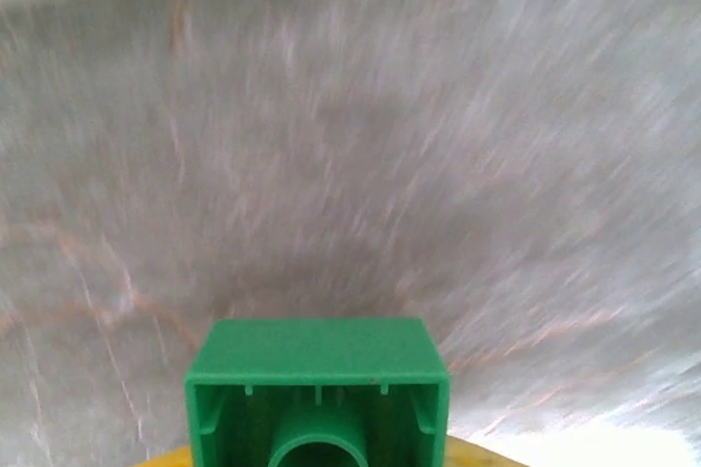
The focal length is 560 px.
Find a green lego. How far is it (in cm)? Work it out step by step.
Location: (318, 416)
Edges: (193, 459), (442, 459)
Apparent size = 442 - 193 = 249 px
Physical size ~ 3.0 cm
Distance = focal length * physical size / apparent size = 560 * 3.0 / 249 = 6.7 cm
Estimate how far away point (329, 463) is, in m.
0.07
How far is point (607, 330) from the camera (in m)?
0.11
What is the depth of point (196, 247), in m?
0.11
